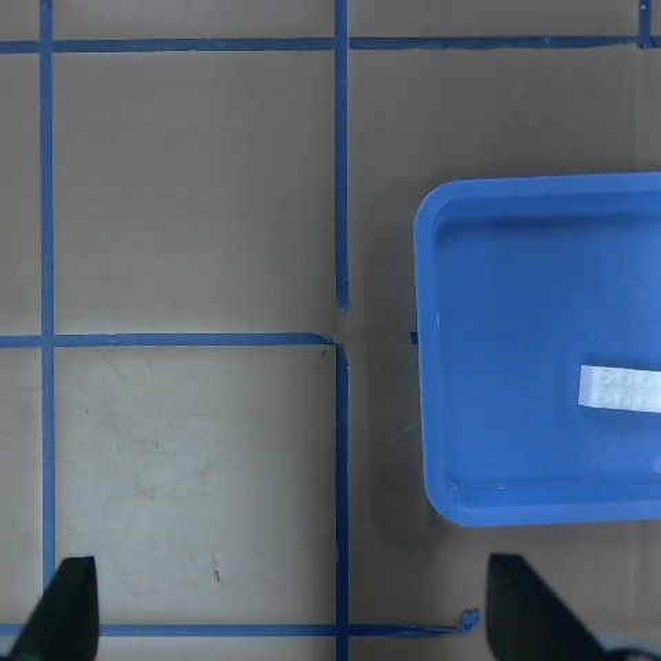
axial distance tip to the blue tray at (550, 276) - 14 inches
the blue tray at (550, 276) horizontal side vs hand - Right
